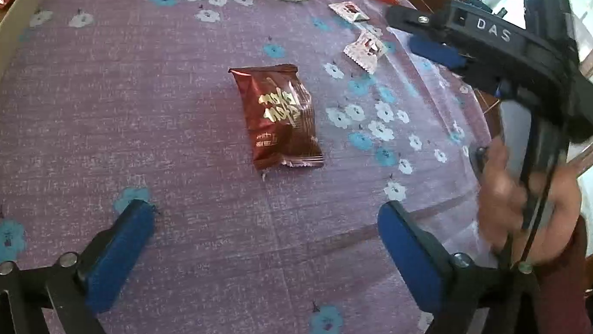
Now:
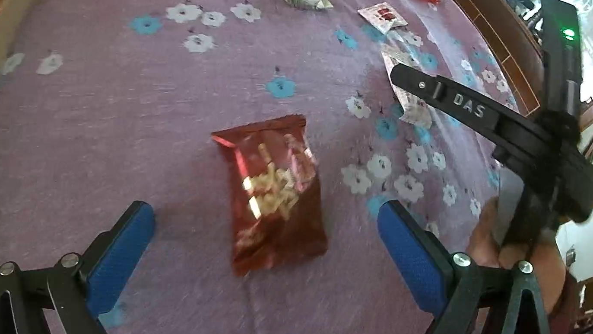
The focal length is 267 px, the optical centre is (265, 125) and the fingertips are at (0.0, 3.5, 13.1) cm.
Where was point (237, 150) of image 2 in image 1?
[252, 78]
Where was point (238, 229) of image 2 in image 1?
[256, 135]
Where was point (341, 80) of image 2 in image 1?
[318, 51]
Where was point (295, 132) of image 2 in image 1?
[291, 74]
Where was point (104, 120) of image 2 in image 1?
[135, 61]
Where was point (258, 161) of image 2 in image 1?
[268, 85]
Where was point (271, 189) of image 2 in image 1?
[280, 103]
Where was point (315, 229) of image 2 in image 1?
[314, 144]
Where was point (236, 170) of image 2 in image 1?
[251, 92]
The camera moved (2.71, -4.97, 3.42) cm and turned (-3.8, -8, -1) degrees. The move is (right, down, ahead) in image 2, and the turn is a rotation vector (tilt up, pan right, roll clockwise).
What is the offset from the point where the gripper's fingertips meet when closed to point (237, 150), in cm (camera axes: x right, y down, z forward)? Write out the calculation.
Same point in image 1: (252, 78)
Lens distortion: small
Without the rotation = (252, 78) rotated by (3.8, 8, 1) degrees = (290, 59)
Parallax in y = 59 - 150 = -91 px
Pixels from centre = 59 - 125 = -66 px
Depth = (focal length × move down - pixels from centre × move ahead) / parallax = (267 × (-4.97) - (-66) × 3.42) / (-91) = (-1326.99 - (-225.72)) / (-91) = -1101.27 / (-91) = 12.1 cm
Right of the camera = (x - centre x) × depth / focal length = (237 - 265) × 12.1 / 267 = -1.3 cm
Down from the camera = (y - centre y) × depth / focal length = (150 - 125) × 12.1 / 267 = 1.1 cm
From the fingertips = (right, down, depth) - fingertips = (-1.3, 1.1, 12.1) - (0.0, 3.5, 13.1) = (-1.3, -2.4, -1.0) cm
Would closing now pinch that exact spot? no
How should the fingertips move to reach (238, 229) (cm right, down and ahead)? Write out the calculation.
Same point in image 1: (256, 135)
Lens distortion: small
Without the rotation = (256, 135) rotated by (3.8, 8, 1) degrees = (293, 117)
Parallax in y = 117 - 229 = -112 px
Pixels from centre = 117 - 125 = -8 px
Depth = (focal length × move down - pixels from centre × move ahead) / parallax = (267 × (-4.97) - (-8) × 3.42) / (-112) = (-1326.99 - (-27.36)) / (-112) = -1299.63 / (-112) = 11.6 cm
Right of the camera ≈ -1.3 cm
Down from the camera ≈ 4.8 cm
From the fingertips = (right, down, depth) - fingertips = (-1.3, 4.8, 11.6) - (0.0, 3.5, 13.1) = (-1.3, 1.3, -1.5) cm
Would closing now pinch that exact spot? yes
